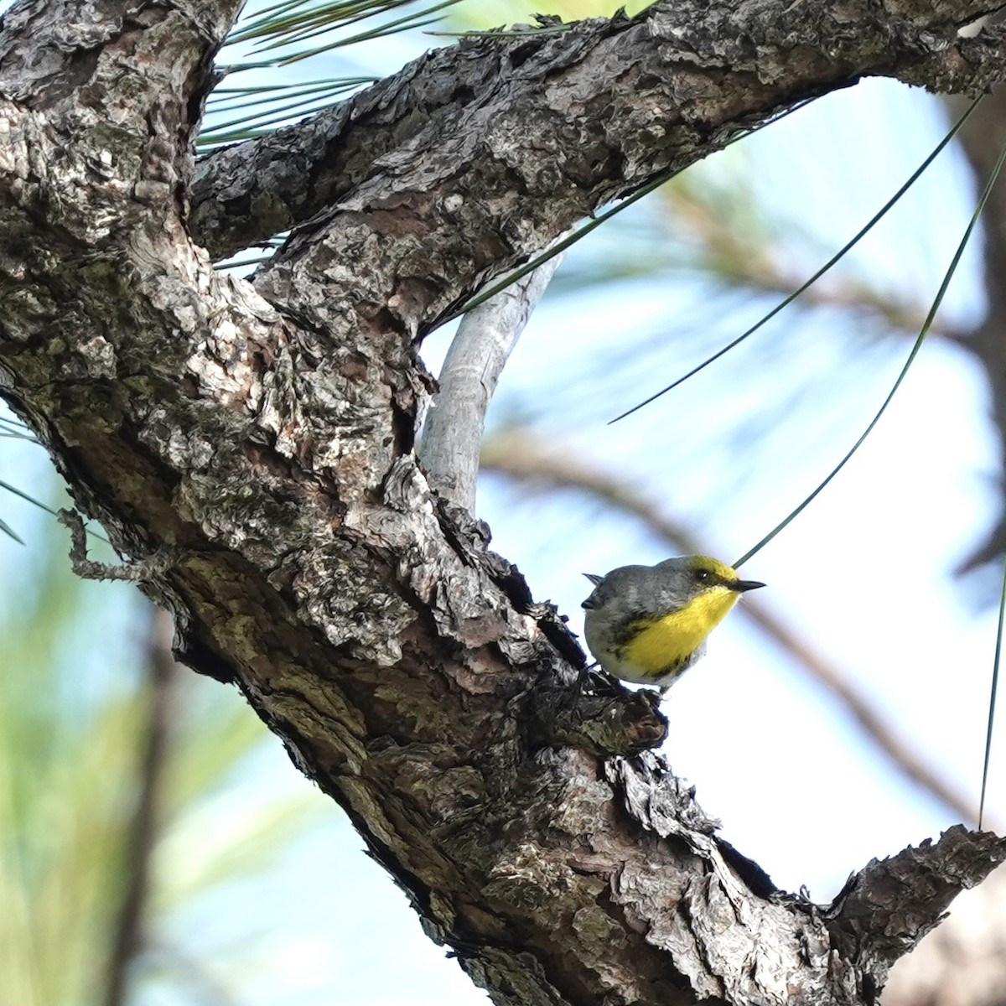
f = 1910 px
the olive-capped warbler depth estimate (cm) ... 80.3
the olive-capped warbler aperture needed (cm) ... 5.0
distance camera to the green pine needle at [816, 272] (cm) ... 56.3
